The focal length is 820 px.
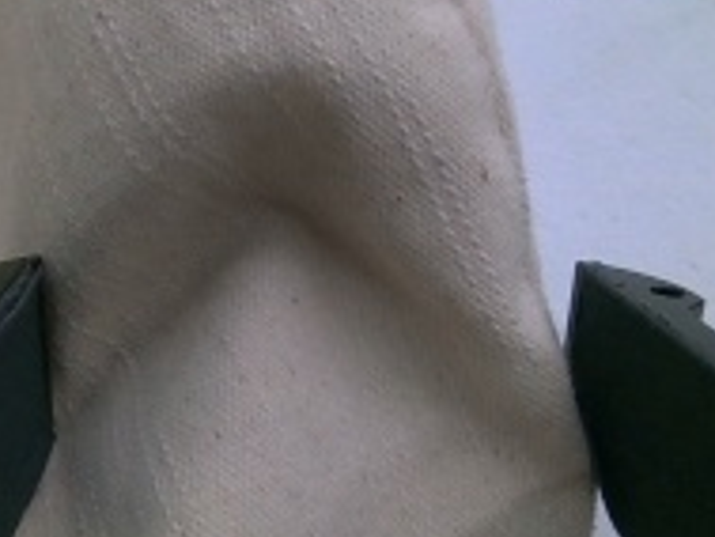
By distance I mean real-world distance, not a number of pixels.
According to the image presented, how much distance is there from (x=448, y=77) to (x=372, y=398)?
1.47 inches

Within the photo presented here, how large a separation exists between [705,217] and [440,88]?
9.4 centimetres

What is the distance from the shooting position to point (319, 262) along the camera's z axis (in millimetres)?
99

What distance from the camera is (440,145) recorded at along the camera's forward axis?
0.300 ft

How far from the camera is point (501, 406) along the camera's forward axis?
0.10 metres

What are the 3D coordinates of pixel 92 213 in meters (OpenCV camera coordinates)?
(-0.031, -0.006, 0.092)

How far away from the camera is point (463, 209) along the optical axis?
0.09m

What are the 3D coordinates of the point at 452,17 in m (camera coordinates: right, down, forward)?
(0.010, -0.027, 0.093)

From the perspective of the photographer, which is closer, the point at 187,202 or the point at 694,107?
the point at 187,202

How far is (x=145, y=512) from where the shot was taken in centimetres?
9.1

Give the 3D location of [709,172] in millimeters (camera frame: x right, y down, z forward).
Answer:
(67, -19, 171)

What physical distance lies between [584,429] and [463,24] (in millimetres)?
51

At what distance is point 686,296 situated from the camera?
0.10 meters

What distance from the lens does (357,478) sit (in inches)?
3.76

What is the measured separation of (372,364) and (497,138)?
0.03m

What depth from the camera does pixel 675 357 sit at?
89mm

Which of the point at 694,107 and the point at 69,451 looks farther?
the point at 694,107

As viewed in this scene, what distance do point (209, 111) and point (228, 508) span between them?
0.145ft

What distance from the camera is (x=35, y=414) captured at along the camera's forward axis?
0.09 metres

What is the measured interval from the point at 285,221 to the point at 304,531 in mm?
36

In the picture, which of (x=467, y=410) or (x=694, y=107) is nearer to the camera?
(x=467, y=410)
